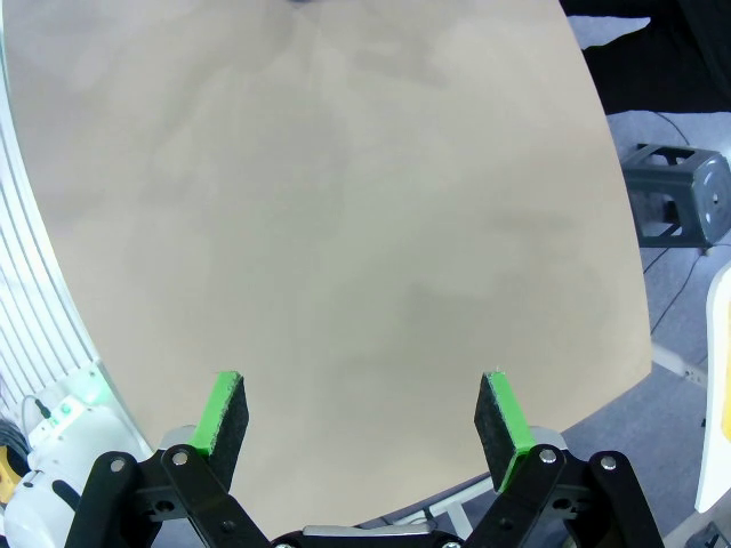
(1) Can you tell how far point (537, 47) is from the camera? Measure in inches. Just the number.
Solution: 14.1
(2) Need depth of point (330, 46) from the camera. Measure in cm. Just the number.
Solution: 33.5
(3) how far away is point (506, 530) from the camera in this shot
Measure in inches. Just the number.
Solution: 2.7
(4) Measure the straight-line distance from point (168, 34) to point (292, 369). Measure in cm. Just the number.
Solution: 35.0
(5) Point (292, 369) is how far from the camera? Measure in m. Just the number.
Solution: 0.389
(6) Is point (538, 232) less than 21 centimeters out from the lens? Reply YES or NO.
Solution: NO.
